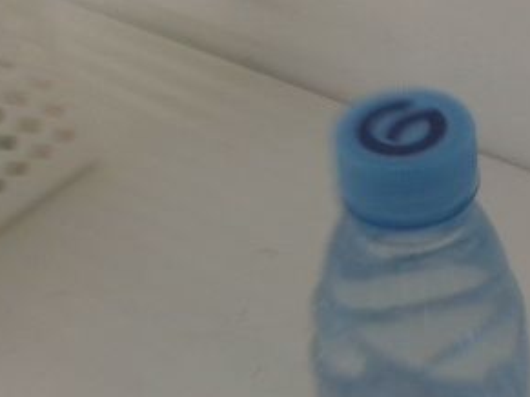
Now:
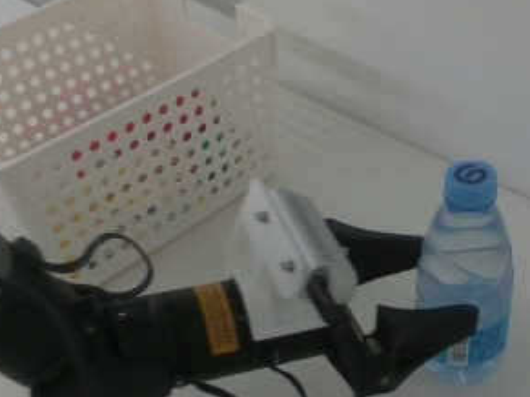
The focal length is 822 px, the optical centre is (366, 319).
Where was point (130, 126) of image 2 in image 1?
out of view
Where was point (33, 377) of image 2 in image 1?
moved
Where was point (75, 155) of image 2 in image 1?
out of view
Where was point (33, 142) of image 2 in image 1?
out of view
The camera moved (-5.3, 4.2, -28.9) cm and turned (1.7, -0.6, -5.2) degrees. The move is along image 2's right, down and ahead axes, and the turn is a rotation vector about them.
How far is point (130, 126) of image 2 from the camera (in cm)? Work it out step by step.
Match in image 1: out of view, so can't triangulate
Estimated depth ≈ 59.1 cm
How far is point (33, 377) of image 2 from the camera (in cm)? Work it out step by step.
Match in image 1: it moved, so can't triangulate
Estimated depth ≈ 41.6 cm
